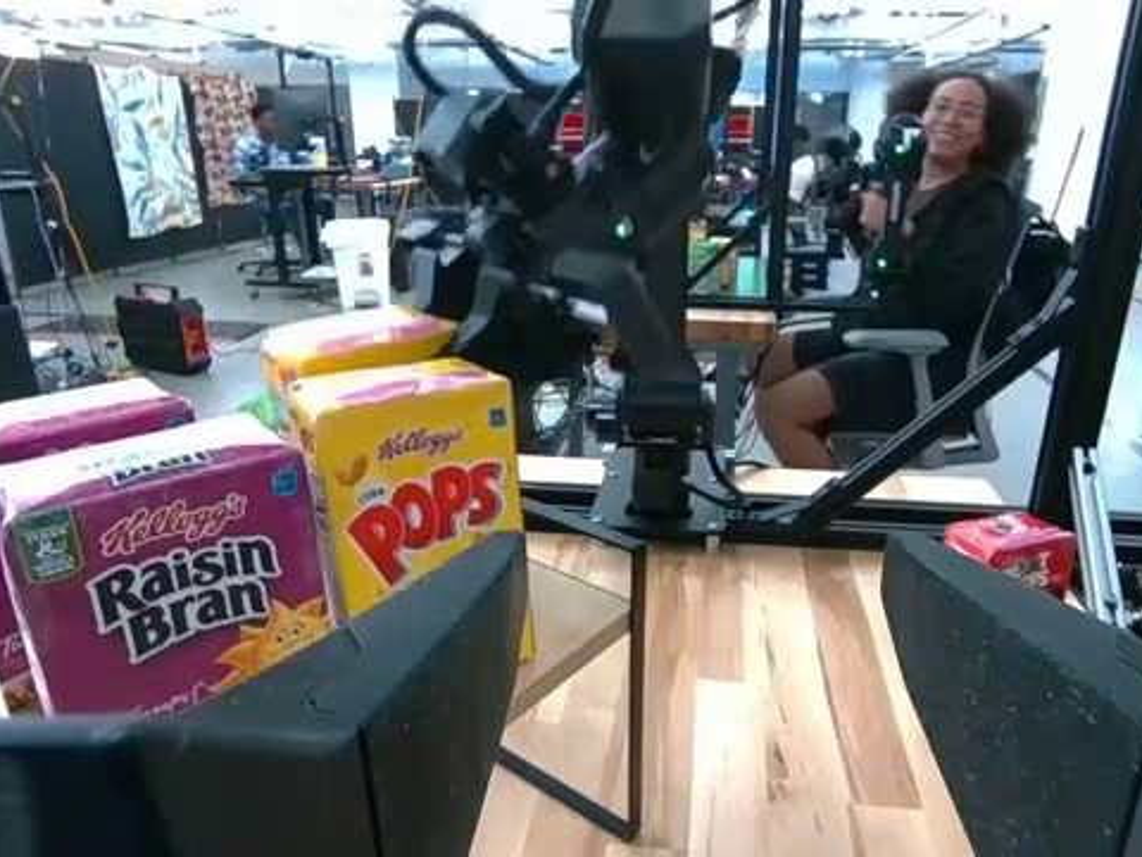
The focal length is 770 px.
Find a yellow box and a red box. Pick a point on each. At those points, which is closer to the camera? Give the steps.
Yellow box: pixel (405, 427), depth ≈ 27.3 cm
Red box: pixel (1012, 543), depth ≈ 48.7 cm
Compare the depths: 27.3 < 48.7
Closer: yellow box
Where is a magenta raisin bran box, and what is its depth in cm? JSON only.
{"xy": [167, 582], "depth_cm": 21.1}
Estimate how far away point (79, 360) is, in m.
3.525
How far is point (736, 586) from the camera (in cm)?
66.8
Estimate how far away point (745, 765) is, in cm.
47.2
